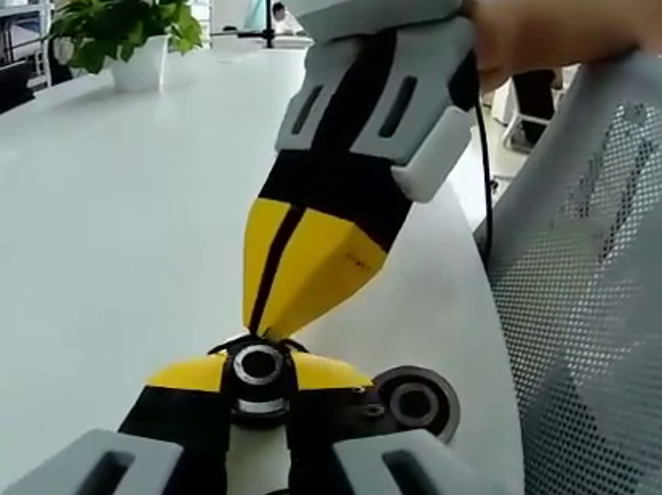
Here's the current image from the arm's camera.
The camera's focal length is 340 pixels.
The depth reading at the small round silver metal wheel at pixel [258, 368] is 13.2 cm.
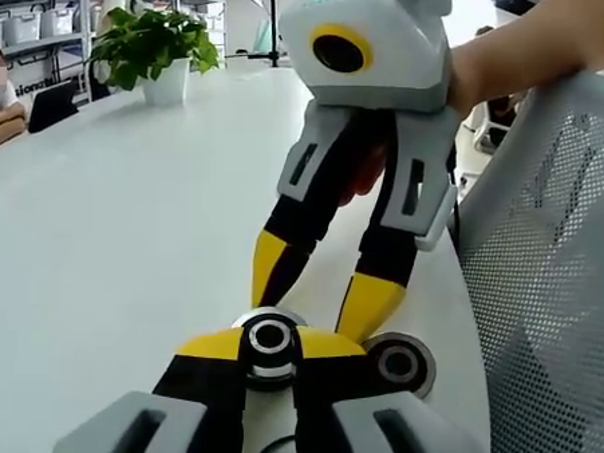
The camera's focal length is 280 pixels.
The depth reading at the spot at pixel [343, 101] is 13.8 cm.
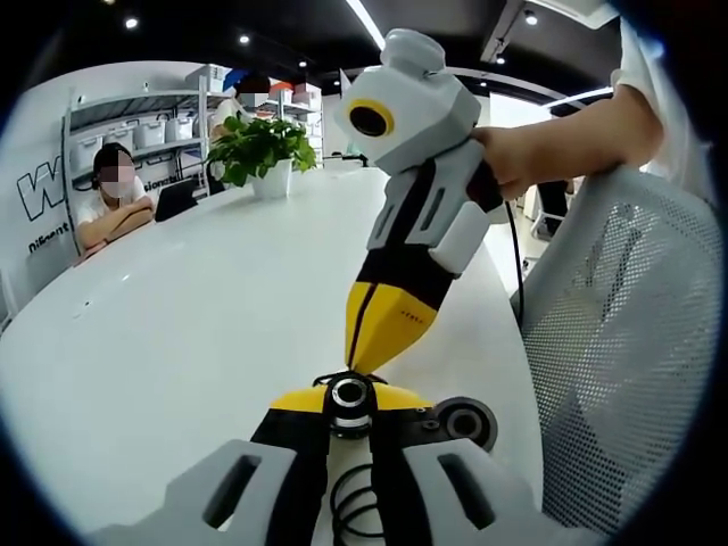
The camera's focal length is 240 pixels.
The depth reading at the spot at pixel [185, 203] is 77.9 cm.
